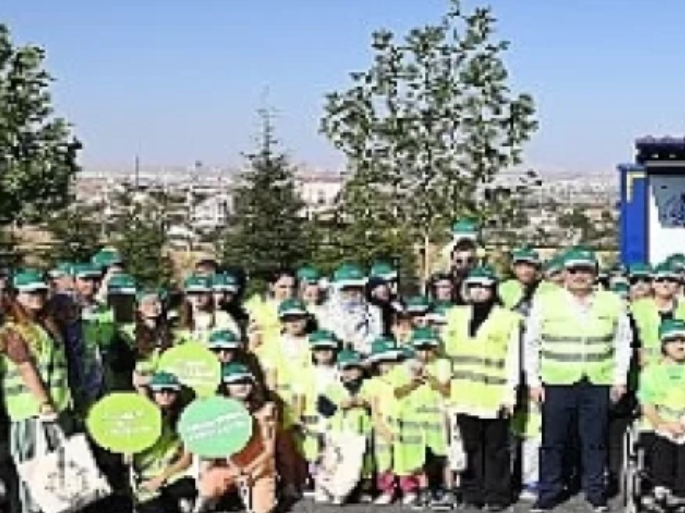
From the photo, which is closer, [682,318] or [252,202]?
[682,318]

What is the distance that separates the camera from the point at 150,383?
8689 millimetres

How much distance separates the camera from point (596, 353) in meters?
8.02

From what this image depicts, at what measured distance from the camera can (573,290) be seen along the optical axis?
8.10 metres

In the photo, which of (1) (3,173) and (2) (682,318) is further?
(1) (3,173)

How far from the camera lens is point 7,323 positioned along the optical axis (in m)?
8.09

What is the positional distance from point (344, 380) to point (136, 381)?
144cm

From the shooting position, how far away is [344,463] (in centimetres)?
876

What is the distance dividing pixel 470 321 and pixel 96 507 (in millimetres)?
2809

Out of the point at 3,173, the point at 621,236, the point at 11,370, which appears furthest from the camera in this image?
the point at 3,173

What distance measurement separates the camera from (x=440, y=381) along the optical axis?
28.2ft

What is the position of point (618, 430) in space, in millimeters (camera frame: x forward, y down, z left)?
(9414, 1361, -2148)

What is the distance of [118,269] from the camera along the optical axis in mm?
9532

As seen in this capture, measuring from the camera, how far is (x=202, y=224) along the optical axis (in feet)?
168

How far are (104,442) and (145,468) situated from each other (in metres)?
0.36

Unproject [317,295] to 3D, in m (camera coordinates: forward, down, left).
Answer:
(10.02, 0.31, 0.18)

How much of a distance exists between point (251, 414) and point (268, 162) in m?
14.4

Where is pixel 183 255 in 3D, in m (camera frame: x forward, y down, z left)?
(43.23, -0.01, 5.28)

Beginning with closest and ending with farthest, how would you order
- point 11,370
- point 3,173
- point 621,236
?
point 11,370
point 621,236
point 3,173

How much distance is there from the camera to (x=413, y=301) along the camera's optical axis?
10.4 metres

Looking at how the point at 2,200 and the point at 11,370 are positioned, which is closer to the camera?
the point at 11,370

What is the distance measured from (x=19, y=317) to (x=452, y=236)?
12.3 ft

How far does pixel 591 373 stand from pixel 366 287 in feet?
7.70
